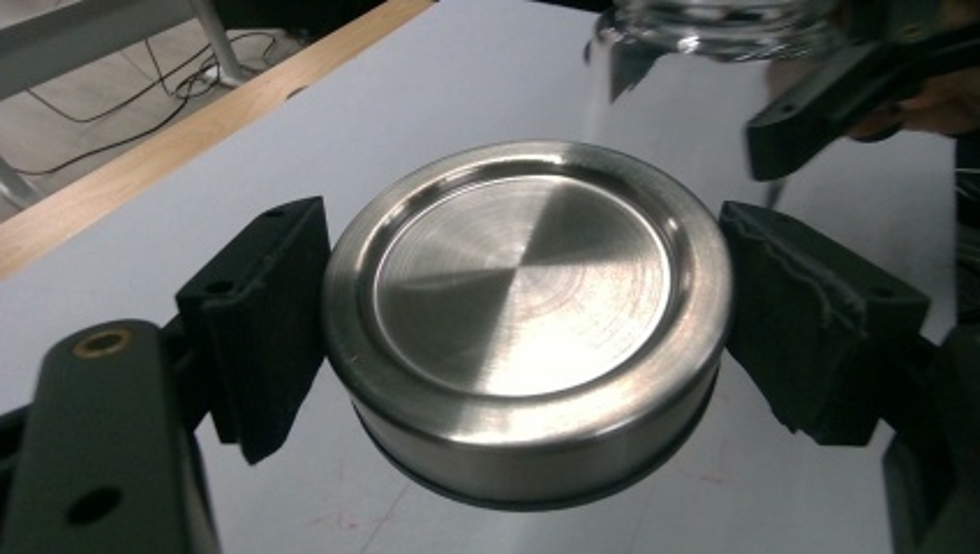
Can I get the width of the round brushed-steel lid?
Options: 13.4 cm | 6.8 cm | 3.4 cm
6.8 cm
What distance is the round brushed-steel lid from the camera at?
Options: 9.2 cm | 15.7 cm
9.2 cm
